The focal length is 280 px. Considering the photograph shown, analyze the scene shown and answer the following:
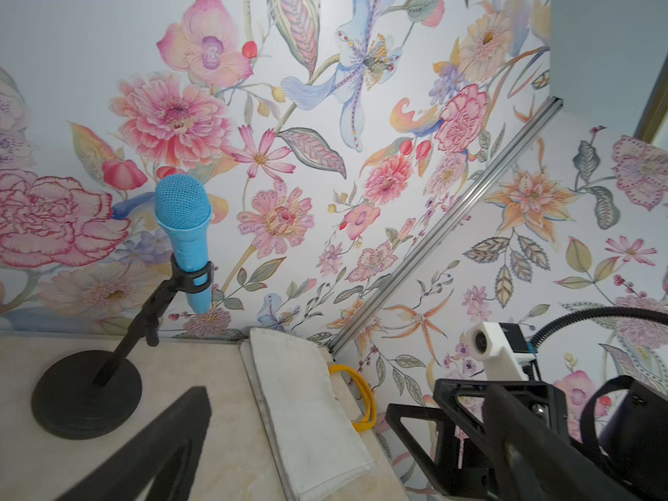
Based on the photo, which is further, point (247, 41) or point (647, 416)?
point (247, 41)

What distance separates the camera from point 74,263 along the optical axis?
38.5 centimetres

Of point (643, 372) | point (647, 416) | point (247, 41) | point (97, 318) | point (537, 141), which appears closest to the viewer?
point (647, 416)

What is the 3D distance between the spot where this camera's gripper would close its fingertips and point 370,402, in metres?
0.816

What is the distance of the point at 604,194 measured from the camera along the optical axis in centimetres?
62.9

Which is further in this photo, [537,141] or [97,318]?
[537,141]

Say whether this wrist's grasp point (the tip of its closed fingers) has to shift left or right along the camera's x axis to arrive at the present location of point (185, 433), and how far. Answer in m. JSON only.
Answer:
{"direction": "left", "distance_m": 0.048}

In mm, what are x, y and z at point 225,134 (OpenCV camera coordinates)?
(-145, -146, 382)

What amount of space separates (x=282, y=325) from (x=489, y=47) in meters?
0.733

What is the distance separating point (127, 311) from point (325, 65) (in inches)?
18.53

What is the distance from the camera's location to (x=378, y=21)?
393 millimetres

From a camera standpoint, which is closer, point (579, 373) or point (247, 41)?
point (247, 41)

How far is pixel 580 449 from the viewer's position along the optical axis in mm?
213

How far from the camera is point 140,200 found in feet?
1.242

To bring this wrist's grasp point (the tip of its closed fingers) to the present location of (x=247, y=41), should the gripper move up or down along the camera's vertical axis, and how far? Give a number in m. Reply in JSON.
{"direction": "up", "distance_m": 0.280}

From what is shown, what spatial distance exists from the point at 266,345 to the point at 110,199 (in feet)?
1.353

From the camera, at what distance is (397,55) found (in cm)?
44.0

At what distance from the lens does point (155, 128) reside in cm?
33.9

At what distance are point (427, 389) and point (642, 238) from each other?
0.590 meters

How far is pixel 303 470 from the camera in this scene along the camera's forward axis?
505mm

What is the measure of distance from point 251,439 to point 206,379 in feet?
0.413

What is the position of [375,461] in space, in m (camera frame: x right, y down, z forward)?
(0.101, 0.465, 0.667)

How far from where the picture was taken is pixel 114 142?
32.8 cm

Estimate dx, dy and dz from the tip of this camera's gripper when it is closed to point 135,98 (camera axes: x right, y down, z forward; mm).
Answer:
(-220, -203, 217)

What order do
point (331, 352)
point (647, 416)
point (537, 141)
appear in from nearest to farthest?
point (647, 416) < point (537, 141) < point (331, 352)

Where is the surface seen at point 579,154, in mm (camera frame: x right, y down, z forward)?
(624, -228, 678)

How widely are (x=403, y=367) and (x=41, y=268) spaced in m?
0.777
